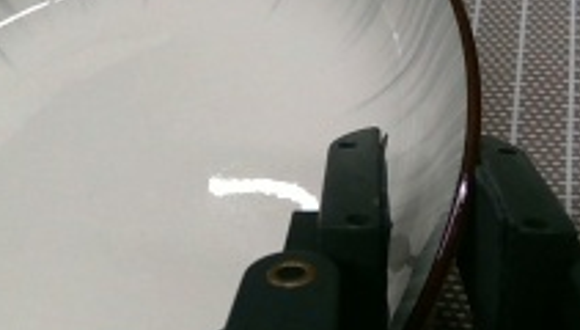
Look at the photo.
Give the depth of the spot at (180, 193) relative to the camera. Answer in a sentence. I'd say 0.148m.
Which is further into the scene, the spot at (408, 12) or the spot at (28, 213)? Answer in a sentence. It's the spot at (28, 213).
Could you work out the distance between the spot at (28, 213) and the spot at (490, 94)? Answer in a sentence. The distance is about 0.121m.
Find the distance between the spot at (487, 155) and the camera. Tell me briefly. Depth: 0.089m.
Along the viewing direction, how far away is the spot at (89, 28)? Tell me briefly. About 0.186m.
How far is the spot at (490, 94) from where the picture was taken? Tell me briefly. 0.143m.
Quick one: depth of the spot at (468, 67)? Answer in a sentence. The depth is 0.097m.
